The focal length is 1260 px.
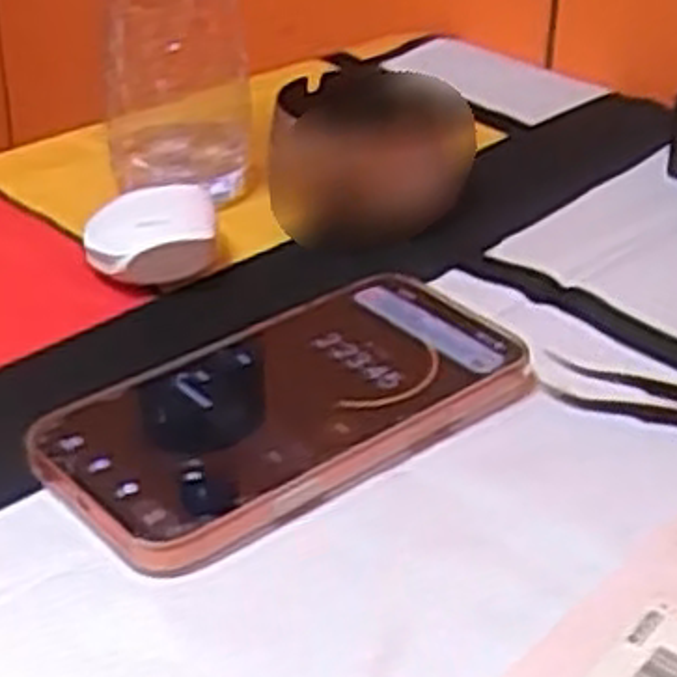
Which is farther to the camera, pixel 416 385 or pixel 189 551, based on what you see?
pixel 416 385

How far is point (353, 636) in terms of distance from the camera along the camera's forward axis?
34.4 centimetres

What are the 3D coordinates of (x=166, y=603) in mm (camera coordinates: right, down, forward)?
(-48, 75, 365)

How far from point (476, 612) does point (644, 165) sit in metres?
0.34

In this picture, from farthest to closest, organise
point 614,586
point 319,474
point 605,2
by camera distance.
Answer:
point 605,2
point 319,474
point 614,586

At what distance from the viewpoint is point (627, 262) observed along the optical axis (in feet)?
1.83

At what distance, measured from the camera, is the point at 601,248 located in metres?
0.57

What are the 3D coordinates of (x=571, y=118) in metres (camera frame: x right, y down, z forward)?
(0.129, -0.122, 0.690)

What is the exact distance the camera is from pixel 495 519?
15.42 inches

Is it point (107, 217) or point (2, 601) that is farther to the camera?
point (107, 217)

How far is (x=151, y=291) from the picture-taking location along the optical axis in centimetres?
51.2

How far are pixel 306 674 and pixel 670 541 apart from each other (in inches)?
4.46

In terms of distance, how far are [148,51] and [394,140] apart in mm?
115

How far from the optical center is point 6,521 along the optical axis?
392 millimetres

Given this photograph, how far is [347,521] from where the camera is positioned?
0.40 meters

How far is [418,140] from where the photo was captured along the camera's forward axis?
56.5 centimetres

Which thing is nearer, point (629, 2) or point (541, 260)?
point (541, 260)

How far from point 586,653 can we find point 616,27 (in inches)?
22.17

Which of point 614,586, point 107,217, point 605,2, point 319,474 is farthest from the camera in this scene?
point 605,2

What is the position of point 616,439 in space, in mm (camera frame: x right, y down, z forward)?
(96, 35, 434)

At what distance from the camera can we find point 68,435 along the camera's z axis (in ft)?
1.36

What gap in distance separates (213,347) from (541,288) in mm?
149

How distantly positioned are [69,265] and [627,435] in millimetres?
245
